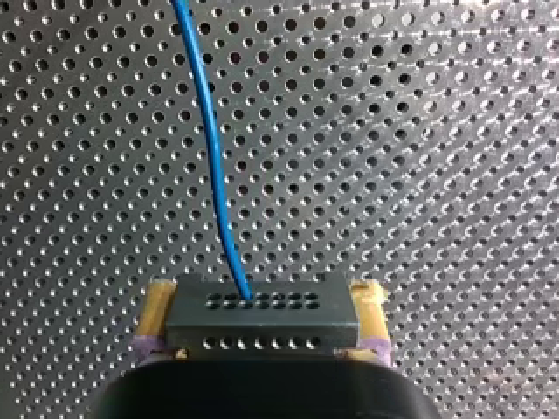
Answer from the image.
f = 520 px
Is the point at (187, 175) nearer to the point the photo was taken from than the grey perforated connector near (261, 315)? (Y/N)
N
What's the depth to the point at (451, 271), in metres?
0.442 m
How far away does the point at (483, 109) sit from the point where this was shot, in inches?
15.4 in
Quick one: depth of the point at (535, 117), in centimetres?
39.3 cm
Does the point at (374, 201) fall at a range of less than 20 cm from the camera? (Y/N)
N
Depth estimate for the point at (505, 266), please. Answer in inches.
17.4 in
